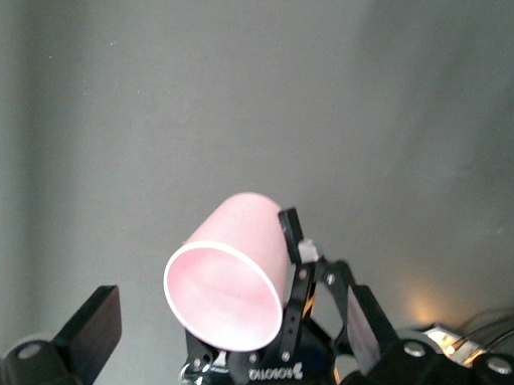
the cup width estimate ... 7.2 centimetres
lens-to-cup distance ... 26.8 centimetres
